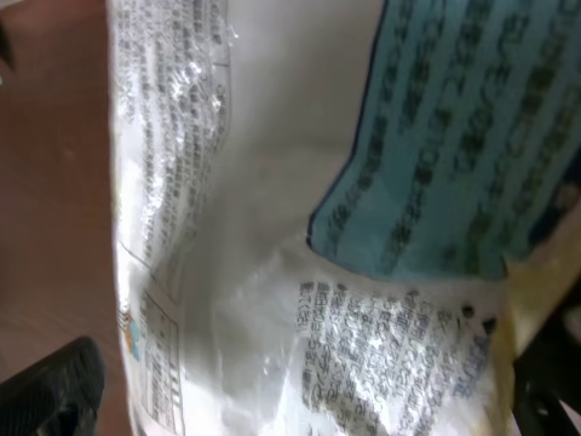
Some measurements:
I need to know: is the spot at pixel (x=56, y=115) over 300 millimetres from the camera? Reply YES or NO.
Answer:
NO
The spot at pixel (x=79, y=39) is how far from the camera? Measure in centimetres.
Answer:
16.0 centimetres
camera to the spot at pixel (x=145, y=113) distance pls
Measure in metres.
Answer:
0.099 metres
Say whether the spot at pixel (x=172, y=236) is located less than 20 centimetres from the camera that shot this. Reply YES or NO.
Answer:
YES
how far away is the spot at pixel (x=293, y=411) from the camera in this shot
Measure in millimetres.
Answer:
88 millimetres
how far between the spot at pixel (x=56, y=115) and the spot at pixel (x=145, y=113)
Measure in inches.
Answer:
4.6 inches
